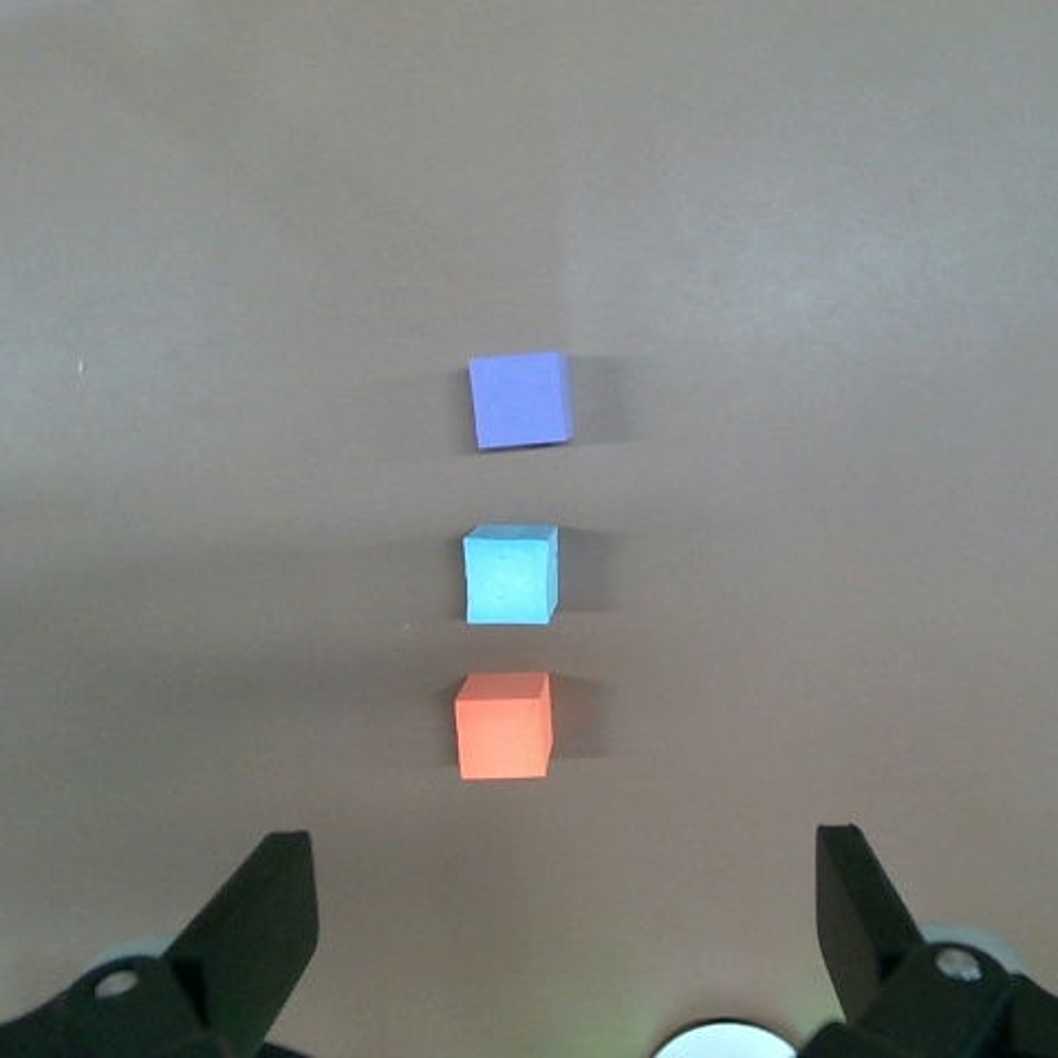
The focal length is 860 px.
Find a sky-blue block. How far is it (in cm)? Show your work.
Pixel: (512, 560)
Opposite edges: (466, 574), (556, 574)
Span in the image = 556 - 466 = 90 px
Actual span ≈ 6.4 cm
Distance = focal length · actual span / span in the image = 860 · 6.4 / 90 = 61.2 cm
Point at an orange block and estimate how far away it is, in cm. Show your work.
Pixel: (501, 706)
Opposite edges: (504, 673), (504, 776)
Span in the image = 776 - 673 = 103 px
Actual span ≈ 7.6 cm
Distance = focal length · actual span / span in the image = 860 · 7.6 / 103 = 63.5 cm
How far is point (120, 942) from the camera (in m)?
0.721
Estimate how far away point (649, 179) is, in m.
0.596
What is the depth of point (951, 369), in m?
0.610
